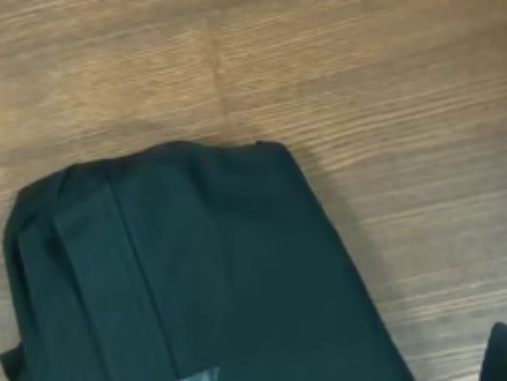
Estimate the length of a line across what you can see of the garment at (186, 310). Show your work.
Actual size ≈ 17.9 cm
Edges: (15, 310), (377, 310)
Size in pixels = 377 - 15 = 362 px
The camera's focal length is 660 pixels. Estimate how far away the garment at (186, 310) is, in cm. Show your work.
Distance from the camera = focal length * actual size / size in pixels = 660 * 17.9 / 362 = 32.6 cm
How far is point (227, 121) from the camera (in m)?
0.369
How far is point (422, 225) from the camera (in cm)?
35.5
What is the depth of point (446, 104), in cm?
36.4
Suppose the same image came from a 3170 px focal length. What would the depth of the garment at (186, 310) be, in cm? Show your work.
Distance from the camera = focal length * actual size / size in pixels = 3170 * 17.9 / 362 = 156.7 cm
